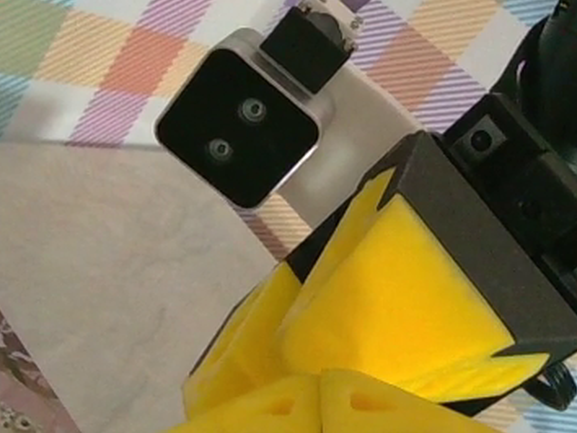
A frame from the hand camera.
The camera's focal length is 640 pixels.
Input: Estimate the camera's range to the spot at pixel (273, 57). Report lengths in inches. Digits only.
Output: 7.3
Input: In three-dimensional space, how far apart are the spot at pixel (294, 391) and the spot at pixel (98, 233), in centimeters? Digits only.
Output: 61.7
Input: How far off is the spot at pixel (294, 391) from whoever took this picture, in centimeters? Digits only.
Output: 8.5
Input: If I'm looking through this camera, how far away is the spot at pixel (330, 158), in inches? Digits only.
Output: 8.0
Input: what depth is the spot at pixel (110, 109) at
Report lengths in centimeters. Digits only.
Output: 77.5
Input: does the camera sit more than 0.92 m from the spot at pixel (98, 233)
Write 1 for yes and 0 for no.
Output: 0
